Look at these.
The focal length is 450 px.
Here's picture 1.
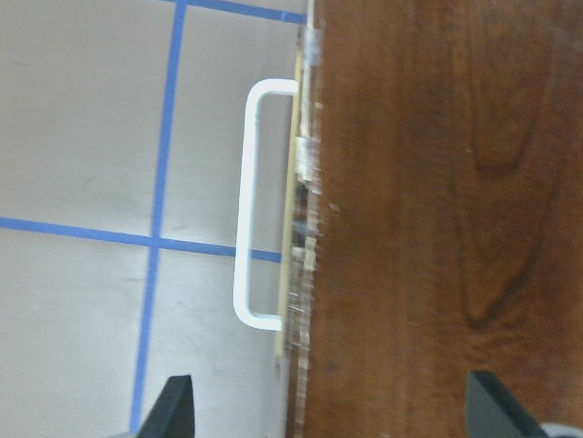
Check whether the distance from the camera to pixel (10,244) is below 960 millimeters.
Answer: Yes
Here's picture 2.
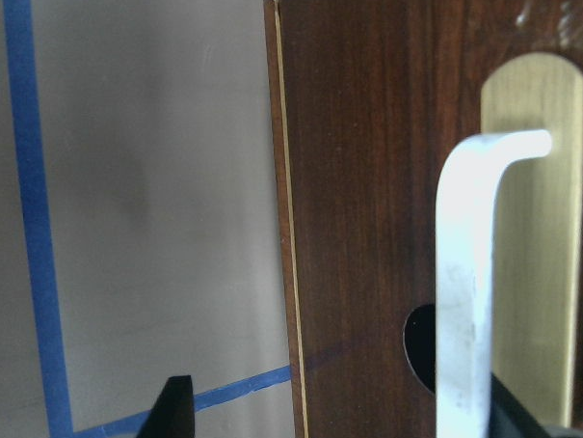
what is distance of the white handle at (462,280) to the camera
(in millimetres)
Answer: Roughly 116 millimeters from the viewpoint.
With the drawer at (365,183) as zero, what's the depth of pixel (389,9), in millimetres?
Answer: -26 millimeters.
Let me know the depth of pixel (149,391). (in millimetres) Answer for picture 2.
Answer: Its depth is about 232 millimeters.
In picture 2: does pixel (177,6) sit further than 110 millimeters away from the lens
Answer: Yes
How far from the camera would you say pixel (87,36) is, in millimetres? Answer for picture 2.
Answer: Close to 201 millimeters.
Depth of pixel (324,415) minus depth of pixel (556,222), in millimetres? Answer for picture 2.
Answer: The gap is 130 millimeters.
